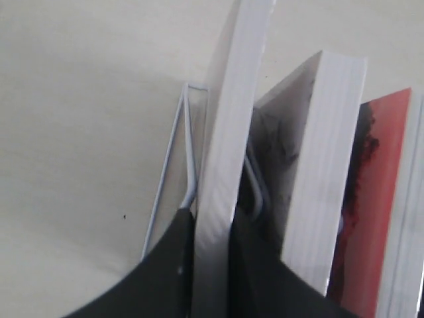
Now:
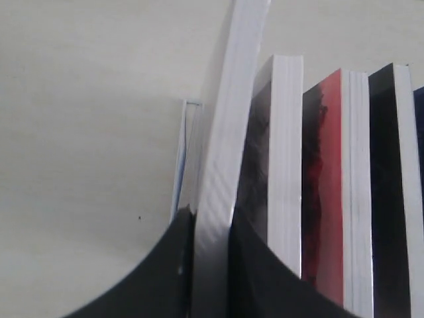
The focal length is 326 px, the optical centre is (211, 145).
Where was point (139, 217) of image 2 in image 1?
[124, 216]
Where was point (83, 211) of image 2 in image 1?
[56, 202]
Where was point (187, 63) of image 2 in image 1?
[198, 38]
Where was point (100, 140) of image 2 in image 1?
[84, 118]
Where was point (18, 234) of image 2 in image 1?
out of view
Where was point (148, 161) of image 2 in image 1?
[140, 150]
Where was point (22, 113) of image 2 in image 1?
out of view
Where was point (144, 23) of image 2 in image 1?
out of view
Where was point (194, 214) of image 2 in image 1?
on the gripper
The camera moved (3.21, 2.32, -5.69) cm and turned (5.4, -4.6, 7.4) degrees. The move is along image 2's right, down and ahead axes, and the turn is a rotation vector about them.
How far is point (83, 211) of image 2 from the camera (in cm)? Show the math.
In image 1: (56, 202)
Lens distortion: small
With the camera's turn undone = (56, 202) rotated by (-5.4, 4.6, -7.4) degrees = (94, 250)
Shift in y = 250 - 211 = 39 px
Pixels from centre = 250 - 145 = 105 px
Depth = (focal length · move down - pixels from centre · move ahead) / shift = (326 · 2.32 - 105 · (-5.69)) / 39 = (756.32 - (-597.45)) / 39 = 1353.77 / 39 = 34.7 cm
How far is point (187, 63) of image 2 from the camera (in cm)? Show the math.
In image 1: (198, 38)
Lens distortion: small
With the camera's turn undone = (198, 38) rotated by (-5.4, 4.6, -7.4) degrees = (213, 72)
Shift in x = 213 - 187 = 26 px
Pixels from centre = 213 - 211 = 2 px
Depth = (focal length · move right - pixels from centre · move ahead) / shift = (326 · 3.21 - 2 · (-5.69)) / 26 = (1046.46 - (-11.38)) / 26 = 1057.84 / 26 = 40.7 cm
